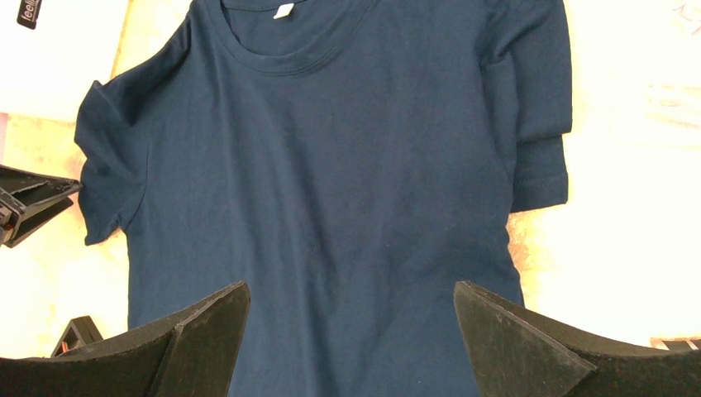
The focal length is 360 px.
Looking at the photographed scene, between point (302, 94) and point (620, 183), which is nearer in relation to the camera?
point (620, 183)

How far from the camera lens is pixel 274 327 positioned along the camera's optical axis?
12.84 inches

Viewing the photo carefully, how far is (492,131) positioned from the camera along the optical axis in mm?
255

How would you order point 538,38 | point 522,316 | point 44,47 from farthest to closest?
1. point 44,47
2. point 538,38
3. point 522,316

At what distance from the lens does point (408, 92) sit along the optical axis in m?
0.29

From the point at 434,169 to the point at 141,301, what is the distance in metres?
0.36

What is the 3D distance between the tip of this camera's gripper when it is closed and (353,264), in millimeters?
152

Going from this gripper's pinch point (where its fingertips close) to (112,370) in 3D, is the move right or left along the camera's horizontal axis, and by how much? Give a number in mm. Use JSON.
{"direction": "left", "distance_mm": 41}

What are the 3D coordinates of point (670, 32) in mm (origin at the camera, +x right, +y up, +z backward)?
(188, 102, -213)

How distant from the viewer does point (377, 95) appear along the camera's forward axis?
0.976 ft

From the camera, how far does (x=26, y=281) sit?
522 millimetres

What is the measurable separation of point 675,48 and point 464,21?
0.13 m

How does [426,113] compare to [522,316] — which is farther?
[426,113]

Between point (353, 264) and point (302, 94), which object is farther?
point (302, 94)

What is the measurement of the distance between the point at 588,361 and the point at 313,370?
0.907ft

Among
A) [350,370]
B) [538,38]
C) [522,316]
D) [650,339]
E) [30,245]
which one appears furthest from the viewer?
[30,245]

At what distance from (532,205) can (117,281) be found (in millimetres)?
461

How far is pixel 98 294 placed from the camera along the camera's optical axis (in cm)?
44.6

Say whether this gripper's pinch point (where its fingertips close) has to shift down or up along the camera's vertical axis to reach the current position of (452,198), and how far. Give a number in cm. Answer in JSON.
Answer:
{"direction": "up", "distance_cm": 3.9}

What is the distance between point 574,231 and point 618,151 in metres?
0.06

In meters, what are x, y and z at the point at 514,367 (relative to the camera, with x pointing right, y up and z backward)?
(0.041, -0.043, -0.092)

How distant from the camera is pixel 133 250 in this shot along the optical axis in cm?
42.2

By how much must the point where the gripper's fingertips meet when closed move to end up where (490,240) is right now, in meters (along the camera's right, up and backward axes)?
(0.095, 0.010, -0.104)

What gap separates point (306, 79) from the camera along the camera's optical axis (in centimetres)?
32.9

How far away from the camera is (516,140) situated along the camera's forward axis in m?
0.25

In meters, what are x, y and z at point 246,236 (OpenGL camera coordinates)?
(-0.107, -0.033, -0.347)
